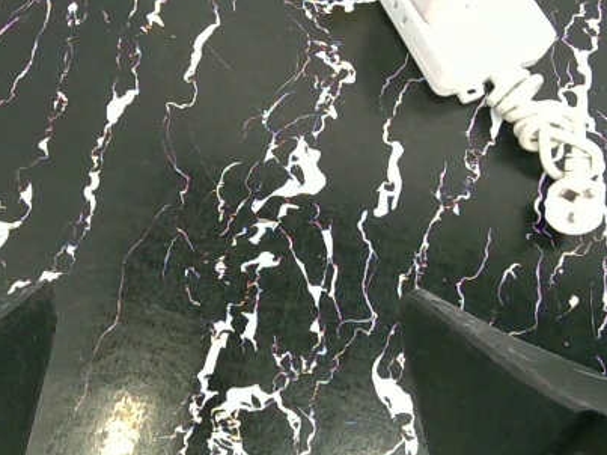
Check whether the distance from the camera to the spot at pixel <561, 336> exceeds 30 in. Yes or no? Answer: no
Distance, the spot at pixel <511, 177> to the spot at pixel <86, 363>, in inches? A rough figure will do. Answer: 11 in
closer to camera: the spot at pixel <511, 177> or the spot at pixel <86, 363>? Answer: the spot at pixel <86, 363>
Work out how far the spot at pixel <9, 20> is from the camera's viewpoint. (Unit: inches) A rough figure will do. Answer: 15 in
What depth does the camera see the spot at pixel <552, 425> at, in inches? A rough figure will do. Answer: 3 in
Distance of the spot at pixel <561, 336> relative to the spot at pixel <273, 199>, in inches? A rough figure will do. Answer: 7 in
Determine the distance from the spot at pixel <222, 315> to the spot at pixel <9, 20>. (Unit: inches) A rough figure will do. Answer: 10 in
